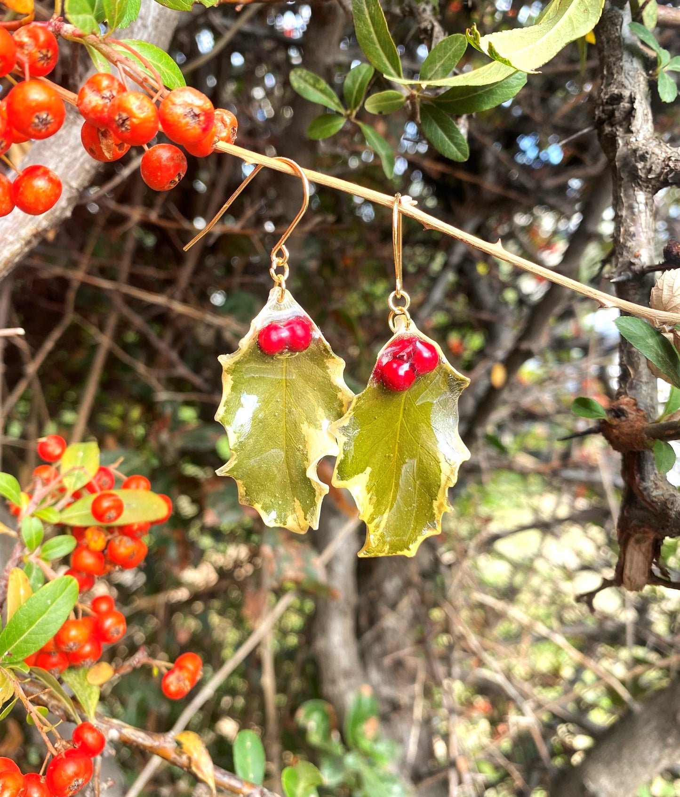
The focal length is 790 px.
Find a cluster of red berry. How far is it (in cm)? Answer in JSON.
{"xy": [82, 638], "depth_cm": 15.2}
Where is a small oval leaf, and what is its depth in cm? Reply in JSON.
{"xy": [249, 756], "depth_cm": 19.2}
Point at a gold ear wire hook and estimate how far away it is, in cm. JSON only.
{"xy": [286, 234], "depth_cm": 12.6}
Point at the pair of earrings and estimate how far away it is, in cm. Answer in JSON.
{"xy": [340, 422], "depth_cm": 12.6}
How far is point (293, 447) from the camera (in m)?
0.131
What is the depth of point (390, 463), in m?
0.132
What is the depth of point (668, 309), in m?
0.134
